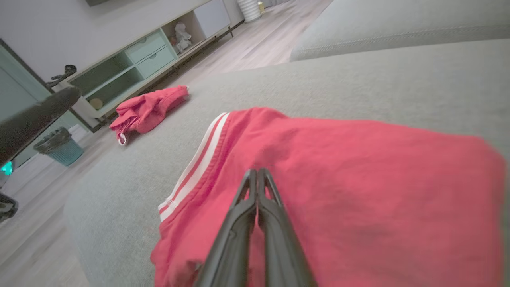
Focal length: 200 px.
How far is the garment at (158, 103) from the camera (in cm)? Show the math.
True size: about 18.2 cm
Opposite edges: (112, 129), (186, 89)
Apparent size = sqrt((186 - 112)^2 + (129 - 89)^2) = 84 px
Distance = focal length * true size / apparent size = 200 * 18.2 / 84 = 43.3 cm
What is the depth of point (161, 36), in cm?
195.4
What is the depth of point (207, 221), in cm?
13.6
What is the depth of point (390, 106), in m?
0.186
